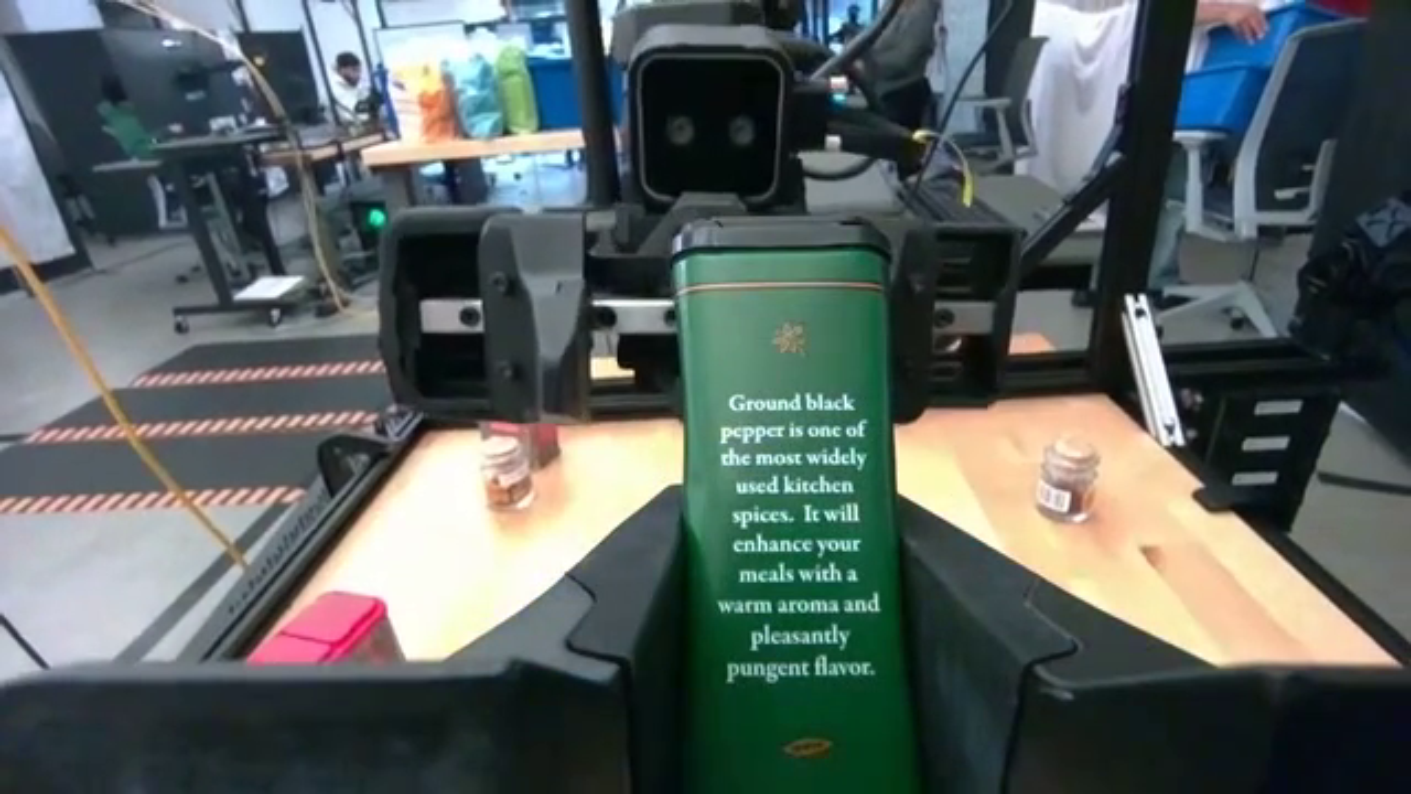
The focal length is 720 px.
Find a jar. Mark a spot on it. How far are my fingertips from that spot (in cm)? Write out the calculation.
Where the fingertips would meet: at (777, 529), depth: about 11.0 cm
Jar: at (1065, 492), depth: about 54.4 cm
Ahead = object depth - fingertip depth = 54.4 - 11.0 = 43.4 cm
Right of the fingertips: about 26.1 cm
Down from the fingertips: about 4.9 cm
Distance = sqrt(ahead^2 + right^2 + down^2) = sqrt(43.4^2 + 26.1^2 + 4.9^2) = 50.9 cm
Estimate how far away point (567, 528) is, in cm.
59.4
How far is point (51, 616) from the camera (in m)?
1.857
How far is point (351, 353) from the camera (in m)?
3.400
